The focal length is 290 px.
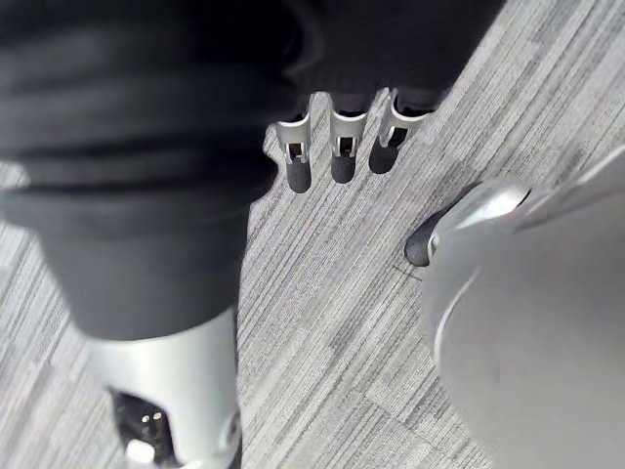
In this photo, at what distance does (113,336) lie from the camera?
6.5cm

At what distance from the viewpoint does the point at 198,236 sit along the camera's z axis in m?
0.054

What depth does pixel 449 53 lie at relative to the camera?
0.240 ft

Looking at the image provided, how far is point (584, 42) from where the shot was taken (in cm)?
46.5

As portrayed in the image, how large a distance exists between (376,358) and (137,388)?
0.570 m

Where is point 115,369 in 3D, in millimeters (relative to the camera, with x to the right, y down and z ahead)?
(-41, 27, 65)

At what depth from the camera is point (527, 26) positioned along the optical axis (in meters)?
0.485

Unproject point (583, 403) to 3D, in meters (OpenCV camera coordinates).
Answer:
(0.129, 0.073, 0.134)

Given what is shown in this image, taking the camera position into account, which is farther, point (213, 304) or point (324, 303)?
point (324, 303)

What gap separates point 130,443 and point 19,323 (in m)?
1.061

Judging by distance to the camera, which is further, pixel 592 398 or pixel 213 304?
pixel 592 398

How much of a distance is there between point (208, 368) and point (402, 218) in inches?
20.77

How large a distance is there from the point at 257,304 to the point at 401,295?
294mm

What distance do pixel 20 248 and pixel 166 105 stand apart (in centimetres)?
105.5

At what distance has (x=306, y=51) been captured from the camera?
5.6 cm

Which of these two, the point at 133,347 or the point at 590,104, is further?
the point at 590,104

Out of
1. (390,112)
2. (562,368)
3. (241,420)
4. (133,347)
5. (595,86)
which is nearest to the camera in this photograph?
(133,347)

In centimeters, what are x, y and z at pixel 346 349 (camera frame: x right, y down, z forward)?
(8.3, 20.5, 58.7)

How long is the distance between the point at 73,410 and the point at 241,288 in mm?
600

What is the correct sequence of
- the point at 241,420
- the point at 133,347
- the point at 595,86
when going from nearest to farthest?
1. the point at 133,347
2. the point at 595,86
3. the point at 241,420

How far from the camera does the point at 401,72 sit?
0.072m

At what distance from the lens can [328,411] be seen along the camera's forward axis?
0.602 metres

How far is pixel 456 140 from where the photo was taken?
52.0 centimetres
